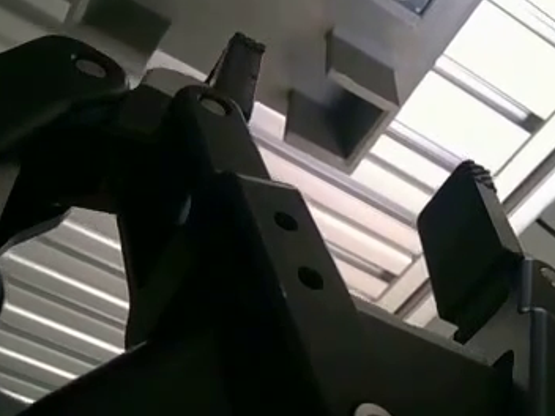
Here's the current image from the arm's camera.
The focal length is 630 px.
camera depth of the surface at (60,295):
37.9 cm
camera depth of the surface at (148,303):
9.6 cm
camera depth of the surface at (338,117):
28.1 cm
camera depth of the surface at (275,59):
27.3 cm
